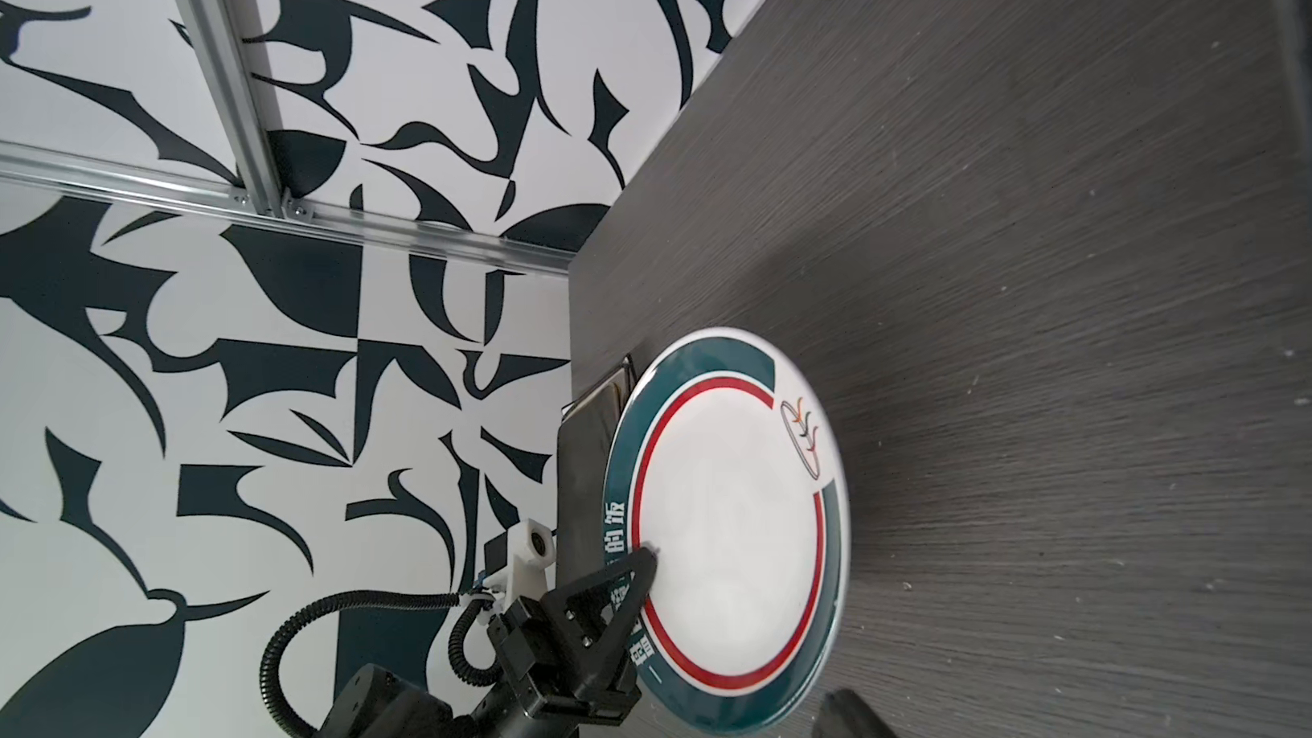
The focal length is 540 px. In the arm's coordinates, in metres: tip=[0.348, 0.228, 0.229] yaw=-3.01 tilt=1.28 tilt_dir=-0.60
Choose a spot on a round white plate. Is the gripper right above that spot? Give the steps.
Round white plate: pixel (725, 483)
Spot straight below the gripper: (1232, 632)
Gap right in the picture ≈ -0.176 m
Gap up in the picture ≈ 0.058 m
Picture right, in the arm's axes = (cos(yaw), sin(yaw)) = (cos(-3.01), sin(-3.01)) = (-0.991, -0.131)
Picture up, in the arm's axes = (-sin(yaw), cos(yaw)) = (0.131, -0.991)
Move = gap right * picture right + gap up * picture up = -0.176 * (-0.991, -0.131) + 0.058 * (0.131, -0.991) = (0.182, -0.034) m
New position = tip + move = (0.348, 0.228) + (0.182, -0.034) = (0.530, 0.194) m
Length of the move = sqrt(0.182^2 + (-0.034)^2) = 0.185 m
Lined up (within 0.02 m)? 0.185 >= 0.02, so no
